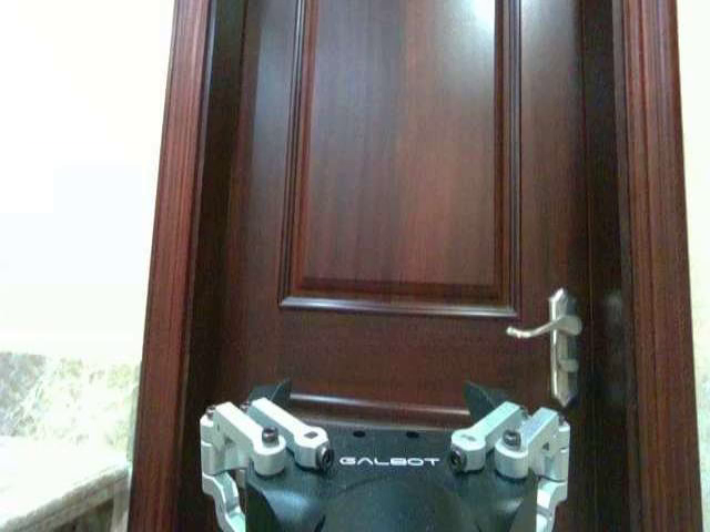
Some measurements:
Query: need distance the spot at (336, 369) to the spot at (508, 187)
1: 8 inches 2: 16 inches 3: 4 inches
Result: 2: 16 inches
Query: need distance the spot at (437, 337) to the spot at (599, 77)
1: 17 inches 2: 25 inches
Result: 1: 17 inches
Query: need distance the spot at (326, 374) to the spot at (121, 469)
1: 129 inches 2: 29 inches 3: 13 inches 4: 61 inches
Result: 3: 13 inches
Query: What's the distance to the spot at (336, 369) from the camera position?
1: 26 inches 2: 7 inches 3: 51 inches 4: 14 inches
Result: 1: 26 inches
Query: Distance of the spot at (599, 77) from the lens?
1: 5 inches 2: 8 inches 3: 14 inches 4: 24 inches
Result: 4: 24 inches
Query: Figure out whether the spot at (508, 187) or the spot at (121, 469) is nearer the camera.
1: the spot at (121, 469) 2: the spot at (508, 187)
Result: 1: the spot at (121, 469)
